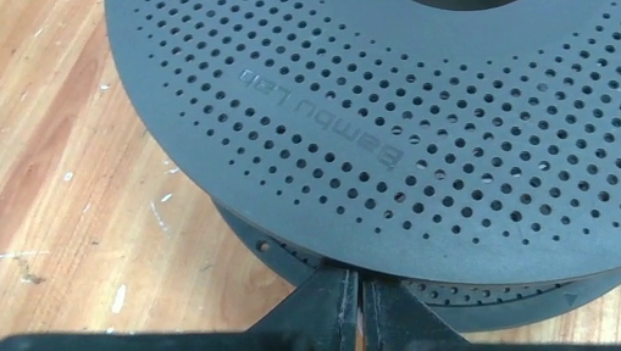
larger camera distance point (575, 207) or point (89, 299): point (89, 299)
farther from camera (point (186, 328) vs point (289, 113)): point (186, 328)
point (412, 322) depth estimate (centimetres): 9
